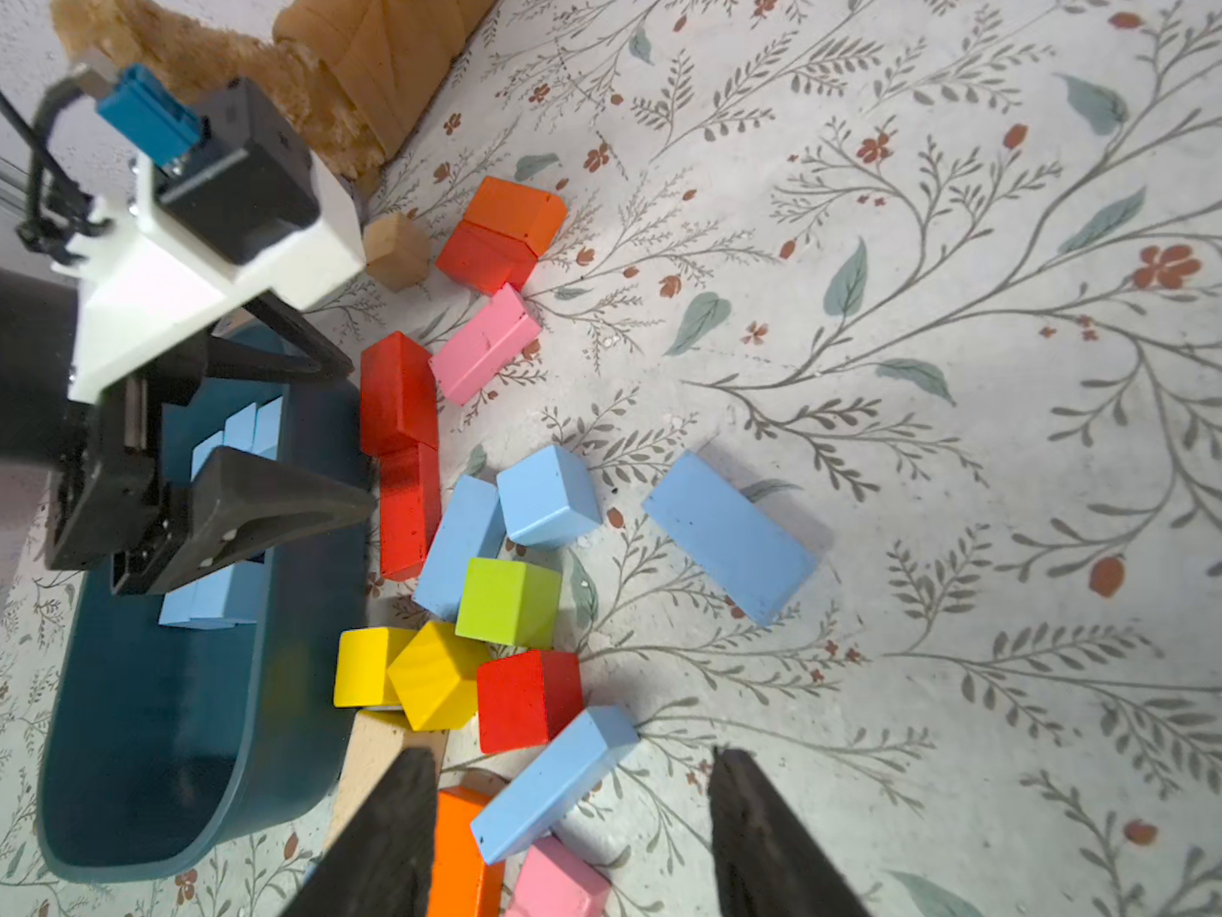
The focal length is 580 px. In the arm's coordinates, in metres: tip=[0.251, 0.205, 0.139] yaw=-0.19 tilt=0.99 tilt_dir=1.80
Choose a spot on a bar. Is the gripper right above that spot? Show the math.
Bar: pixel (552, 782)
Going straight down, the gripper lands at: (771, 756)
Error right in the image ≈ -0.067 m
Error up in the image ≈ -0.009 m
Image right, in the arm's axes = (cos(yaw), sin(yaw)) = (cos(-0.19), sin(-0.19)) = (0.982, -0.189)
Image up, in the arm's axes = (-sin(yaw), cos(yaw)) = (0.189, 0.982)
Move = error right × image right + error up × image up = -0.067 × (0.982, -0.189) + (-0.009) × (0.189, 0.982) = (-0.067, 0.004) m
Target = tip + move = (0.251, 0.205) + (-0.067, 0.004) = (0.184, 0.209) m
Length of the move = √((-0.067)² + 0.004²) = 0.067 m
Lined up (within 0.02 m)? 0.067 ≥ 0.02, so no
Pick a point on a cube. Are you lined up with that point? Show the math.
Cube: pixel (550, 495)
Going straight down, the gripper lands at: (771, 756)
Error right in the image ≈ -0.068 m
Error up in the image ≈ 0.088 m
Image right, in the arm's axes = (cos(yaw), sin(yaw)) = (cos(-0.19), sin(-0.19)) = (0.982, -0.189)
Image up, in the arm's axes = (-sin(yaw), cos(yaw)) = (0.189, 0.982)
Move = error right × image right + error up × image up = -0.068 × (0.982, -0.189) + 0.088 × (0.189, 0.982) = (-0.050, 0.099) m
Target = tip + move = (0.251, 0.205) + (-0.050, 0.099) = (0.201, 0.304) m
Length of the move = √((-0.050)² + 0.099²) = 0.111 m
Lined up (within 0.02 m)? 0.111 ≥ 0.02, so no
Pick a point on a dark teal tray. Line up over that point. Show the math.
Dark teal tray: pixel (157, 756)
Going straight down, the gripper lands at: (771, 756)
Error right in the image ≈ -0.327 m
Error up in the image ≈ -0.009 m
Image right, in the arm's axes = (cos(yaw), sin(yaw)) = (cos(-0.19), sin(-0.19)) = (0.982, -0.189)
Image up, in the arm's axes = (-sin(yaw), cos(yaw)) = (0.189, 0.982)
Move = error right × image right + error up × image up = -0.327 × (0.982, -0.189) + (-0.009) × (0.189, 0.982) = (-0.323, 0.053) m
Target = tip + move = (0.251, 0.205) + (-0.323, 0.053) = (-0.072, 0.258) m
Length of the move = √((-0.323)² + 0.053²) = 0.327 m
Already lined up (within 0.02 m)? 0.327 ≥ 0.02, so no
